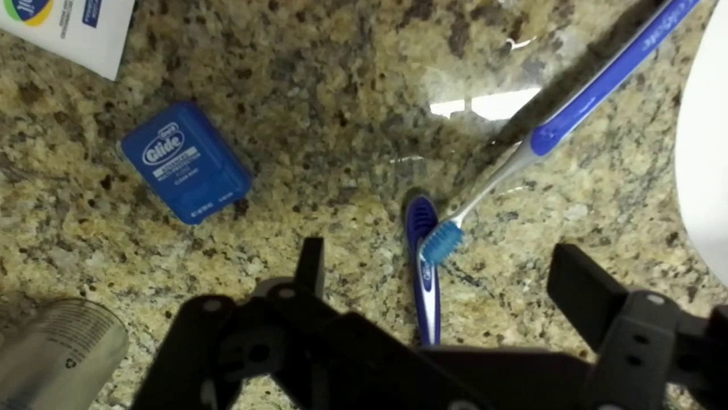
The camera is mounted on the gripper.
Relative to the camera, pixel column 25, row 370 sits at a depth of 0.196 metres.
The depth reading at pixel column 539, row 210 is 0.215 metres.
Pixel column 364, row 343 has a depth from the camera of 0.088 metres.
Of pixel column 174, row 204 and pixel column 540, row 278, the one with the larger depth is pixel column 540, row 278.
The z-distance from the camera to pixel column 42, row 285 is 0.237 metres.
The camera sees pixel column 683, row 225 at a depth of 0.217 metres.
